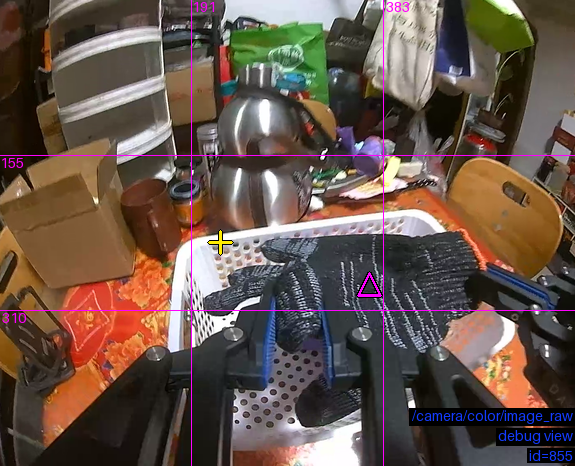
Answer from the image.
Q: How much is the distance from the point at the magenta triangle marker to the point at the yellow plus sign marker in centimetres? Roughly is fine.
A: 17 centimeters
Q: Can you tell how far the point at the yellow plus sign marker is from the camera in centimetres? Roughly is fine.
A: 27 centimeters
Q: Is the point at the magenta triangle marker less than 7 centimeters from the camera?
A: no
